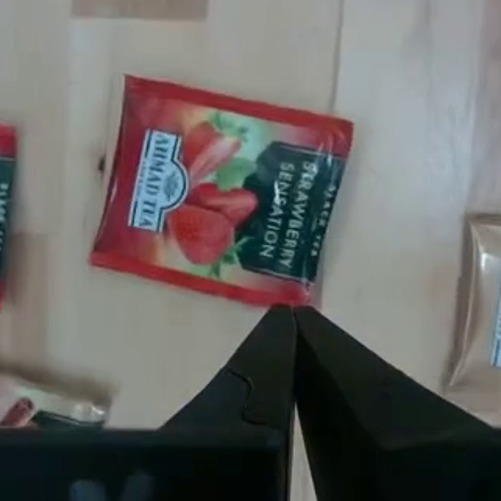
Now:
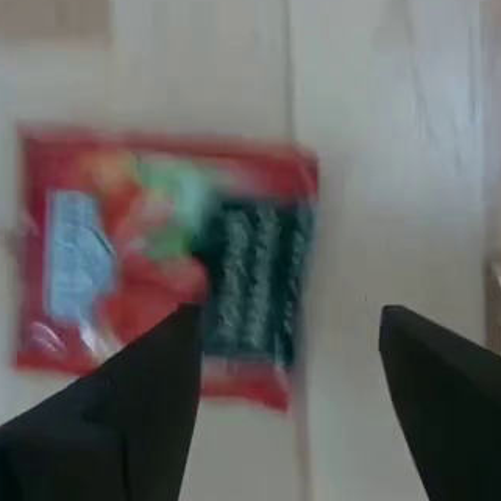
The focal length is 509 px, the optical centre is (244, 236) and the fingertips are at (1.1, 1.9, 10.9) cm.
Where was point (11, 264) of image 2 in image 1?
[102, 184]
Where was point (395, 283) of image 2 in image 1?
[397, 230]
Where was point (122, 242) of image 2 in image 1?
[197, 176]
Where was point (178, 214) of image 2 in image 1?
[243, 159]
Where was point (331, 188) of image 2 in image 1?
[357, 152]
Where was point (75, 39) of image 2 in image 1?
[176, 16]
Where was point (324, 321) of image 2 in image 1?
[341, 255]
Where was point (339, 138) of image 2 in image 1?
[368, 115]
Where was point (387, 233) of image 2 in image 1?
[396, 191]
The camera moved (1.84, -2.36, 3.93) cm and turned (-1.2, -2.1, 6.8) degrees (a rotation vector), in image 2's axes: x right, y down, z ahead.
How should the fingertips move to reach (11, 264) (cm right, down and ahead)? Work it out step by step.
In image 1: (102, 184)
Lens distortion: small
Corrected for the turn = (102, 184) rotated by (1.2, 2.1, -6.8) degrees = (116, 190)
Shift in x = 116 - 11 = 105 px
Pixels from centre = 116 - 244 = -128 px
Depth = (focal length · move right - pixels from centre · move ahead) / shift = (509 · 1.84 - (-128) · 3.93) / 105 = (936.56 - (-503.04)) / 105 = 1439.6 / 105 = 13.7 cm
Right of the camera = (x - centre x) · depth / focal length = (11 - 244) · 13.7 / 509 = -6.3 cm
Down from the camera = (y - centre y) · depth / focal length = (264 - 236) · 13.7 / 509 = 0.8 cm
Offset = (right, down, depth) - fingertips = (-6.3, 0.8, 13.7) - (1.1, 1.9, 10.9) = (-7.4, -1.1, 2.8) cm
Between the fingers? no
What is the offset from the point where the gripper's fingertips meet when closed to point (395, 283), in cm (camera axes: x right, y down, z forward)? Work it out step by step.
In image 1: (397, 230)
Lens distortion: small
Corrected for the turn = (397, 230) rotated by (1.2, 2.1, -6.8) degrees = (415, 200)
Shift in y = 200 - 283 = -83 px
Pixels from centre = 200 - 236 = -36 px
Depth = (focal length · move down - pixels from centre · move ahead) / shift = (509 · (-2.36) - (-36) · 3.93) / (-83) = (-1201.24 - (-141.48)) / (-83) = -1059.76 / (-83) = 12.8 cm
Right of the camera = (x - centre x) · depth / focal length = (395 - 244) · 12.8 / 509 = 3.8 cm
Down from the camera = (y - centre y) · depth / focal length = (283 - 236) · 12.8 / 509 = 1.2 cm
Offset = (right, down, depth) - fingertips = (3.8, 1.2, 12.8) - (1.1, 1.9, 10.9) = (2.7, -0.7, 1.9) cm
Between the fingers? no
